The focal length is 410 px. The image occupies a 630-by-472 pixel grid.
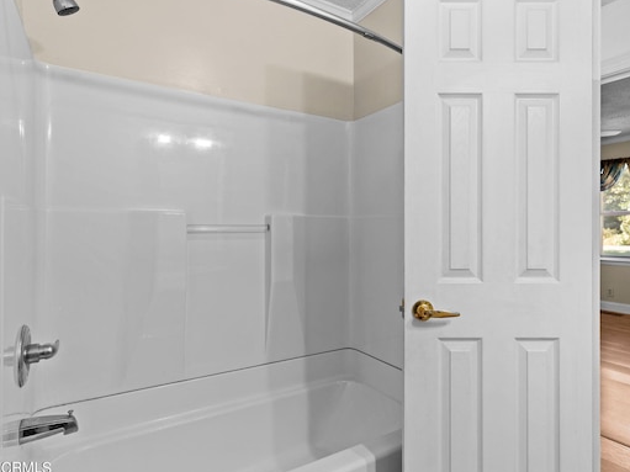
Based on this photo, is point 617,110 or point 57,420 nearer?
point 57,420

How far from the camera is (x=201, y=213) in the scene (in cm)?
192

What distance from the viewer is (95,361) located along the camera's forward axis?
1697 mm

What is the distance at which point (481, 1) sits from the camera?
4.33 ft

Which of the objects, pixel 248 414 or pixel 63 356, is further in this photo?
pixel 248 414

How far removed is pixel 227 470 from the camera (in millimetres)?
1836

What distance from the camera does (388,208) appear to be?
213 cm

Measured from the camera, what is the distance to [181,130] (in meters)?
1.87

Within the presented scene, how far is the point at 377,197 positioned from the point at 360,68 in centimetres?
81

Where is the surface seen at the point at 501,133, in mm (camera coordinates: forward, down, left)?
(1321, -341, -621)

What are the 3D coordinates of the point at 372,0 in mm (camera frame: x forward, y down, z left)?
(2333, -1372, -340)

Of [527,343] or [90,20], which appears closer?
[527,343]

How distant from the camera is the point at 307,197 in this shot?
223cm

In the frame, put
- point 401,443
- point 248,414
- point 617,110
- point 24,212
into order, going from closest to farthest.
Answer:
point 24,212
point 401,443
point 248,414
point 617,110

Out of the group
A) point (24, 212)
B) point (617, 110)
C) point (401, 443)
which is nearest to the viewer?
point (24, 212)

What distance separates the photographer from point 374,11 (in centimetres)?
236

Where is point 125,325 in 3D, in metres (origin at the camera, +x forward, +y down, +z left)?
(1.75, 0.38, 0.79)

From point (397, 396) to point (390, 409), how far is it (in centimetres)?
8

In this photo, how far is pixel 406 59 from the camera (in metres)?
1.33

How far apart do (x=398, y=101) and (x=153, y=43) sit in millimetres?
1189

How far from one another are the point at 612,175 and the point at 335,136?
5.76 meters

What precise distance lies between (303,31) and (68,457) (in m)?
2.24

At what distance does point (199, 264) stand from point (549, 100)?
1.56 meters
